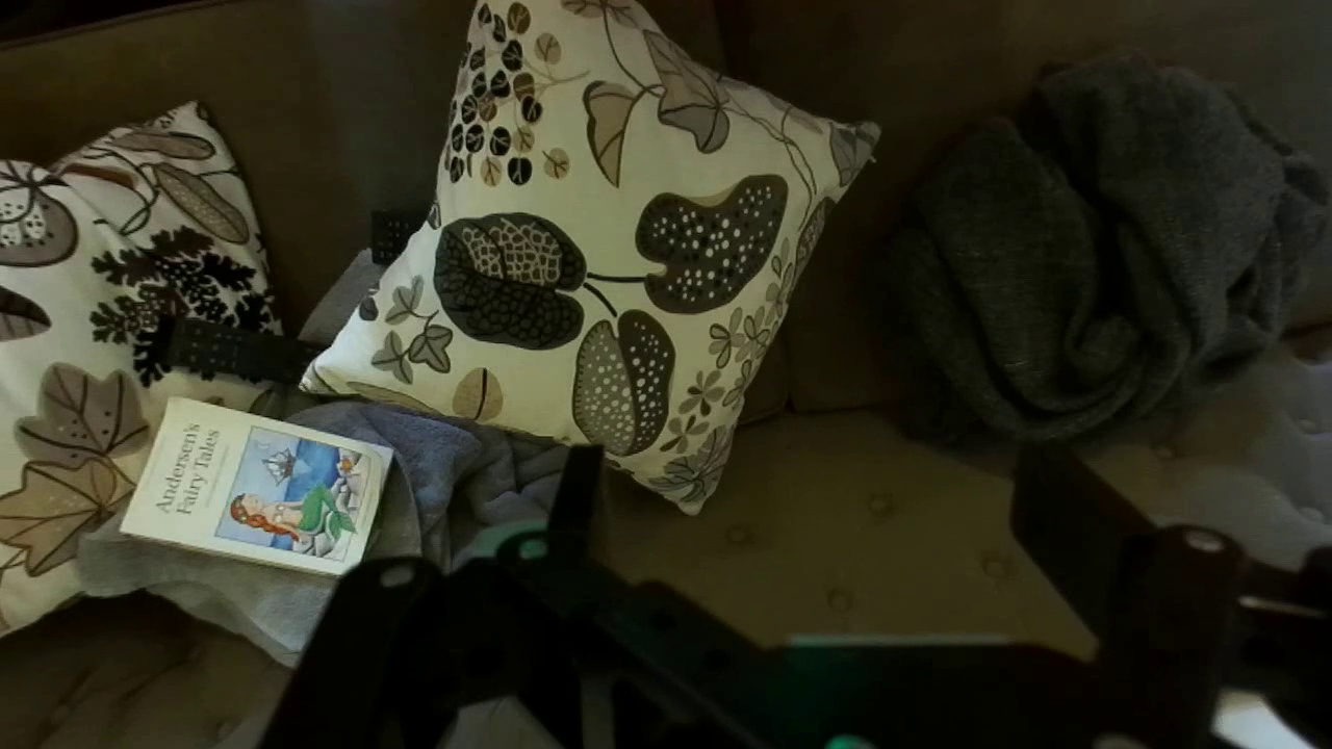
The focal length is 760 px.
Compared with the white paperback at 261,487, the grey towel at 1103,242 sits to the right in the photo.
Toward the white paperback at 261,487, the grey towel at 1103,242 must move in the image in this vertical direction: down.
